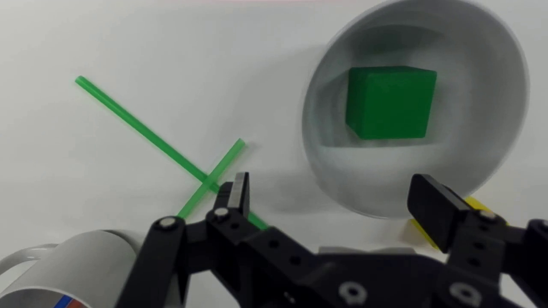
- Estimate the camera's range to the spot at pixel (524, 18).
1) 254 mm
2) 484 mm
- 1
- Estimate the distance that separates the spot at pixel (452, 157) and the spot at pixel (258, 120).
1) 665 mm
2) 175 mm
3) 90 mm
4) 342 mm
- 2
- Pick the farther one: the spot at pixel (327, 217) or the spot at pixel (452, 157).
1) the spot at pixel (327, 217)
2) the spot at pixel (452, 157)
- 1
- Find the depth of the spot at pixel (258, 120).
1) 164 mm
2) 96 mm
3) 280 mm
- 3
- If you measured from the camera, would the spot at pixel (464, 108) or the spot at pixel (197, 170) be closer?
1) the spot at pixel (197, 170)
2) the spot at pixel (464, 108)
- 2
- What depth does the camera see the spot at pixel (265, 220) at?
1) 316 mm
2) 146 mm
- 1
